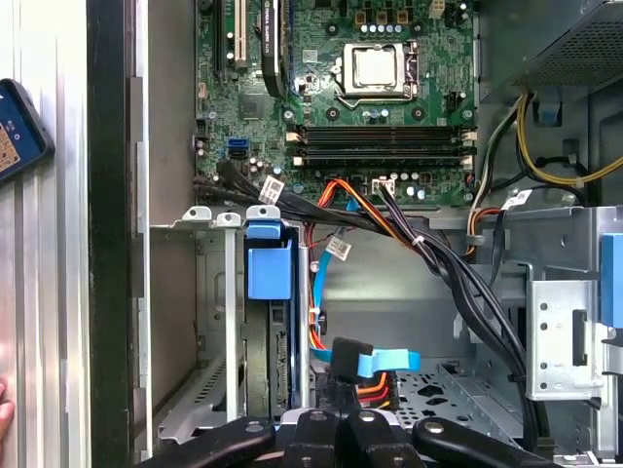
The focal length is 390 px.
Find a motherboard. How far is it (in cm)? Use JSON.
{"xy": [318, 92], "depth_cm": 33.6}
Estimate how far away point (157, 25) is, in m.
0.251
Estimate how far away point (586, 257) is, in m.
0.200
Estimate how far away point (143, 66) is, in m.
0.187
